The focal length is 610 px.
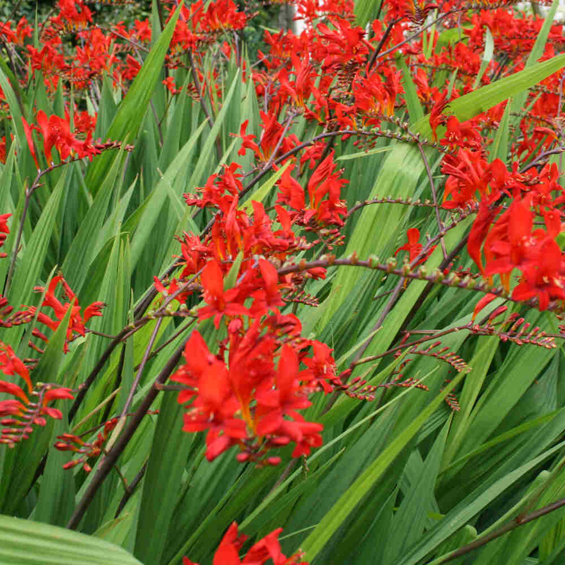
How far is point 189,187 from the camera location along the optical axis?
1.45 m

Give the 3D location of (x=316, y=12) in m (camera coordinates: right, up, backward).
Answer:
(0.13, 1.02, -2.29)

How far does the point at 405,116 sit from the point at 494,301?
1324mm

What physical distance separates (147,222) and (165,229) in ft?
0.72

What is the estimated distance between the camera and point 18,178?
1364 millimetres

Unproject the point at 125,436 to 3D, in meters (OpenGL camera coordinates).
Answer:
(-0.14, -0.13, -0.53)

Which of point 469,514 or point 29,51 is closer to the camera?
point 469,514

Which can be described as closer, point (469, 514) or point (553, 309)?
point (553, 309)

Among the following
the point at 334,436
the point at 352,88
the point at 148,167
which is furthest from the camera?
the point at 148,167

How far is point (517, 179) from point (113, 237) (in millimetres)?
707

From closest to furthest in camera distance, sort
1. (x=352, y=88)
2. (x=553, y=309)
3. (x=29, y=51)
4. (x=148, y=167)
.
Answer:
1. (x=553, y=309)
2. (x=352, y=88)
3. (x=148, y=167)
4. (x=29, y=51)

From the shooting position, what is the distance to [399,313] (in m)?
0.99

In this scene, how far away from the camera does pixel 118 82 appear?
2.46 meters

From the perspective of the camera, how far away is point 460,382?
3.99 feet

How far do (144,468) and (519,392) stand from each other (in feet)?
2.09

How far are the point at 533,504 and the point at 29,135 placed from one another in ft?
3.65

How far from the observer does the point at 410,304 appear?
100 centimetres

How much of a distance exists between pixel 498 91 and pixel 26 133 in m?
0.91

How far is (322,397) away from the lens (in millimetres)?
886

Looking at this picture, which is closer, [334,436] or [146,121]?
[334,436]

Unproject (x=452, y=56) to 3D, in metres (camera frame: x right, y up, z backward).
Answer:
(0.68, 0.90, -2.42)

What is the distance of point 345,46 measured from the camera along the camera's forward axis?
51.6 inches

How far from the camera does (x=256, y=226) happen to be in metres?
0.70
